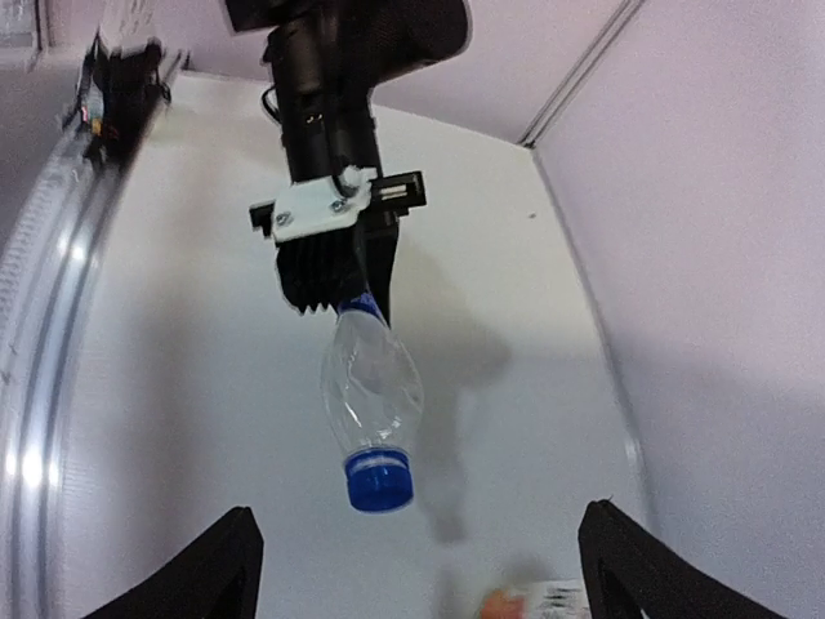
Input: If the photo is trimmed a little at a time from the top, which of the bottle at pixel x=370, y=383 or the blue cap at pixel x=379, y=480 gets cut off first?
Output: the bottle
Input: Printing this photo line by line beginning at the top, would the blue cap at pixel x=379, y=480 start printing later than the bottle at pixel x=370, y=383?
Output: yes
